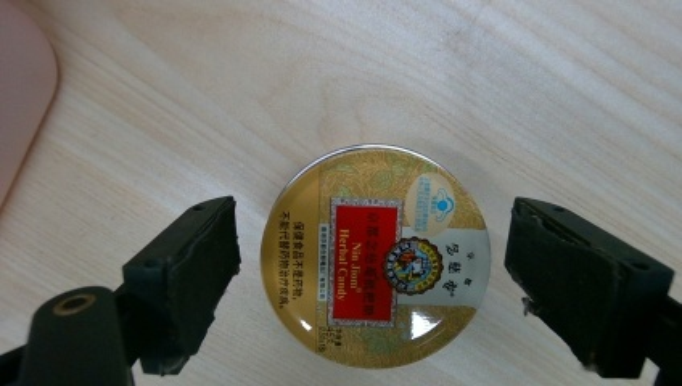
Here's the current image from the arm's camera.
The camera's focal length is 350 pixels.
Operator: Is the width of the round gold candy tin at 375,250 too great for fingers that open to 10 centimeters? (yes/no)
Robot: no
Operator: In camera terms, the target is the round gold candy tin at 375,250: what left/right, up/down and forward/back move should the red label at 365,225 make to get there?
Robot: right by 0.3 centimeters, down by 0.7 centimeters, forward by 0.1 centimeters
